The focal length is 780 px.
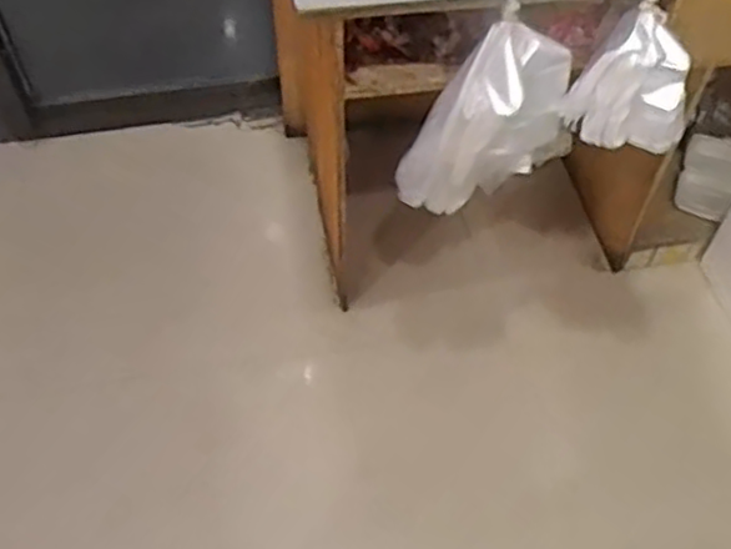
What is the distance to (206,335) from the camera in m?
1.66

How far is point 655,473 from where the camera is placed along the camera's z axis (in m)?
1.29

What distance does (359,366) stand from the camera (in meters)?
1.57

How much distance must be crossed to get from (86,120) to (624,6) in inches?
50.70

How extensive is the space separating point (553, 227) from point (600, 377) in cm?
51.7

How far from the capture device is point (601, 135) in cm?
120.3

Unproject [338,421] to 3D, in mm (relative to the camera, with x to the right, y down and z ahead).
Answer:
(-52, 287, 1534)

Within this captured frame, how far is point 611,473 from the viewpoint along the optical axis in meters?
1.30

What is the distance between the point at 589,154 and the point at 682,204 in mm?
231

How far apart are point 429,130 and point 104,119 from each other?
104.9cm

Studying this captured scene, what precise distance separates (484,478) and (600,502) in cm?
19.6

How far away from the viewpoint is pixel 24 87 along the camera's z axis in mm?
2154

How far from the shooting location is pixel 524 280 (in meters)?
1.66

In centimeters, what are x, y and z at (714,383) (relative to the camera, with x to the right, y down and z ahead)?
(63.2, 19.8, 140.9)

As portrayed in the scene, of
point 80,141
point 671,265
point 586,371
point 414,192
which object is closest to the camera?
point 414,192

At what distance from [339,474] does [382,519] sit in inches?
4.94

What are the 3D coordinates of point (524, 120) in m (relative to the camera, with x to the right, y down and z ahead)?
(0.250, -0.242, 1.223)

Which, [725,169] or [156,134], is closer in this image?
[725,169]

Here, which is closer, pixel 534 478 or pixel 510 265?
pixel 534 478

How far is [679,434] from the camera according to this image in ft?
4.37

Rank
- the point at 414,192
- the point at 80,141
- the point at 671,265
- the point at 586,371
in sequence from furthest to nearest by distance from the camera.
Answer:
1. the point at 80,141
2. the point at 671,265
3. the point at 586,371
4. the point at 414,192

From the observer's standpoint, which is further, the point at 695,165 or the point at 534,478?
the point at 695,165

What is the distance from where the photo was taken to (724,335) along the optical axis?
148.7 cm
